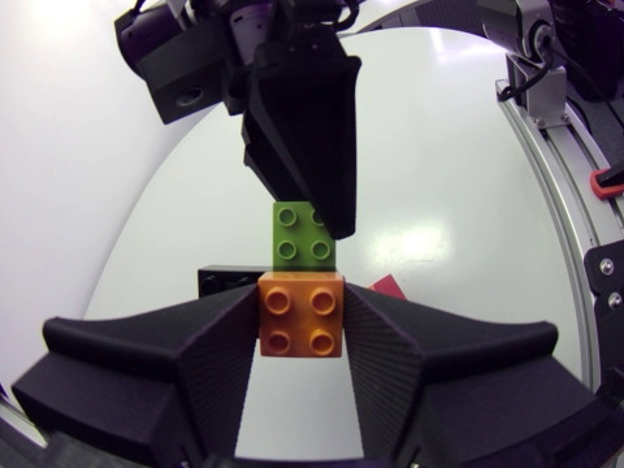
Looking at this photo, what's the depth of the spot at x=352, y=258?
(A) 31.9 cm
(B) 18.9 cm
(A)

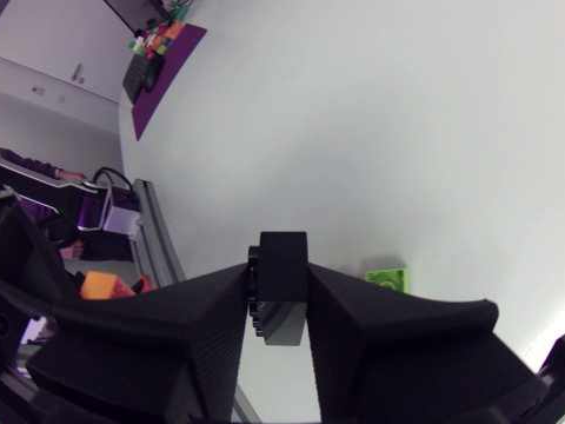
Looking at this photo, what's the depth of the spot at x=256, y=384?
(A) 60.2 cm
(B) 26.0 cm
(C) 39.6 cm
(B)

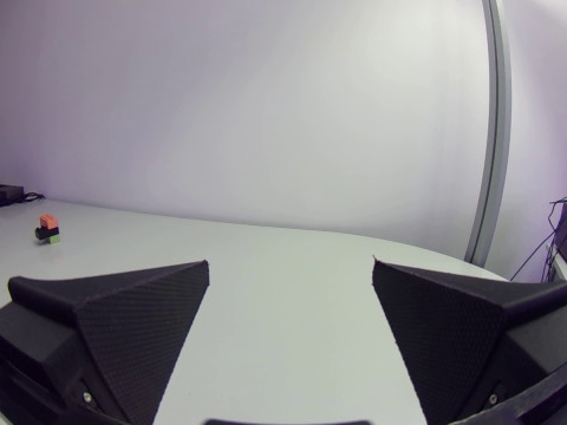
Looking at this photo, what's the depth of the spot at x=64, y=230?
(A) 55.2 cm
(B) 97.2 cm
(A)

